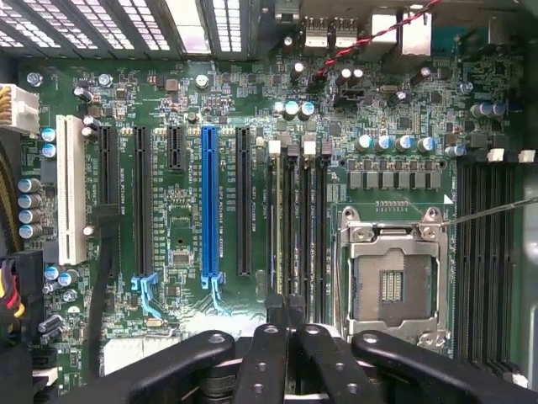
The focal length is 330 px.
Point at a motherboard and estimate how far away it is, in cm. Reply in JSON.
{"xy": [232, 185], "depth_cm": 20.8}
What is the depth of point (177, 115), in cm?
20.5
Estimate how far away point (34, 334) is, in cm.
19.2
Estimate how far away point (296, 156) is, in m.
0.190
